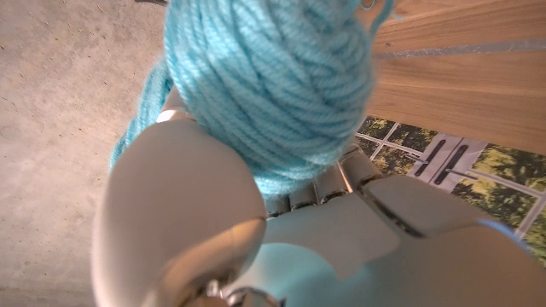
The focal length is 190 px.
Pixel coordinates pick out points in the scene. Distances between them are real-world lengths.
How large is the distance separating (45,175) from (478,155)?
1.36 m

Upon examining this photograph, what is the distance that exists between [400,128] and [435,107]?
0.14m

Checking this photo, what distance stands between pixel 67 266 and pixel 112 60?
842 millimetres

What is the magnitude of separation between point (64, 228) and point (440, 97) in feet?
4.47

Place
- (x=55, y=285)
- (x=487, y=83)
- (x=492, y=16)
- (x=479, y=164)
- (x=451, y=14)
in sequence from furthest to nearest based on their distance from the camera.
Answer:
(x=55, y=285) → (x=479, y=164) → (x=487, y=83) → (x=451, y=14) → (x=492, y=16)

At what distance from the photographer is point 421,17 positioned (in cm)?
35.0

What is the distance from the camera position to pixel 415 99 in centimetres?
51.2

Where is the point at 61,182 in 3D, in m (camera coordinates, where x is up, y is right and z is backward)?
(-0.087, -0.800, -0.733)

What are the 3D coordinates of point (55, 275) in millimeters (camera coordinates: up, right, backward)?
(-467, -928, -827)

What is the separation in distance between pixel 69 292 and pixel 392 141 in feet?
4.86

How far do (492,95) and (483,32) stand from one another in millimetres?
134

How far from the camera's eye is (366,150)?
66.7 cm

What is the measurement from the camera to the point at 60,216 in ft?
2.51

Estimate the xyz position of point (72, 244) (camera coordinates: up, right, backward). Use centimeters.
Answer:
(-34.1, -84.7, -82.0)

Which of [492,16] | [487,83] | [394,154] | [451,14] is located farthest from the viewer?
[394,154]

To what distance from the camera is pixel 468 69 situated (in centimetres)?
36.6

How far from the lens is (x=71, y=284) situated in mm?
869

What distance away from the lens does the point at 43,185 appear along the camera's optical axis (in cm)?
71.0

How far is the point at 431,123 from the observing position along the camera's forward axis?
541 millimetres

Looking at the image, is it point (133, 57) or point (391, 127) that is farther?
point (133, 57)

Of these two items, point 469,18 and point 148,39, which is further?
point 148,39

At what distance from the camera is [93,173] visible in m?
0.77

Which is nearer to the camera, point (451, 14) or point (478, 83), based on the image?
point (451, 14)
